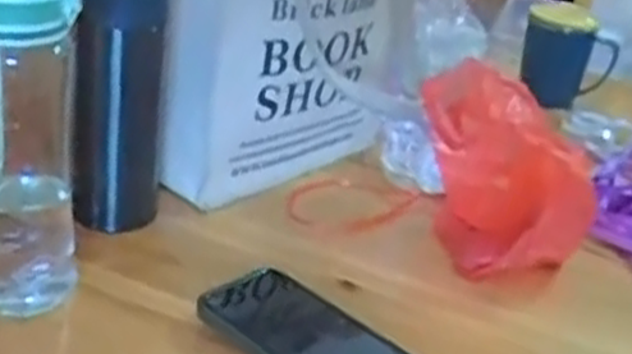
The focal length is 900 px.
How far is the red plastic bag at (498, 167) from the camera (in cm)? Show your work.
Opposite edges: (478, 60), (478, 278)
Real size ≈ 17.2 cm
Size in the image = 278 - 60 = 218 px
Distance from the camera = focal length × real size / size in the image = 900 × 17.2 / 218 = 71.0 cm
